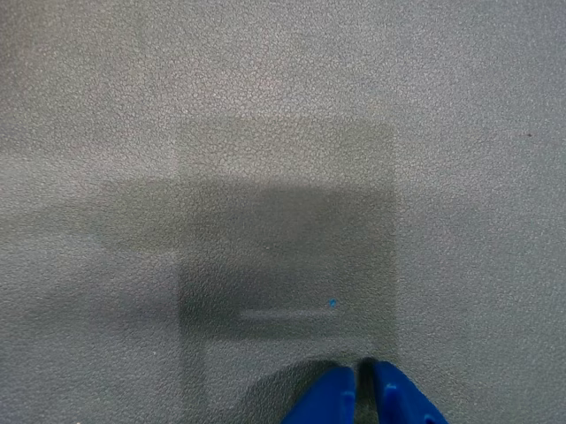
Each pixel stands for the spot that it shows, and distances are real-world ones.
The distance separating the spot at pixel (520, 130) and the spot at pixel (506, 408) is roughly 3.7 in.
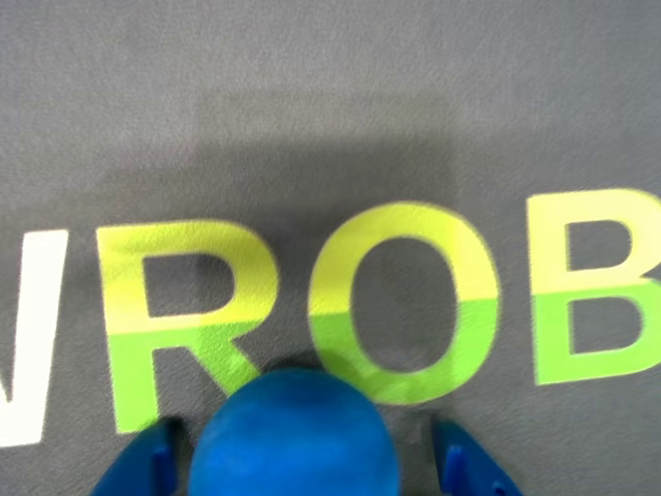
The distance separating the spot at pixel (409, 306) and the spot at pixel (152, 130) is roughly 3.3 in.
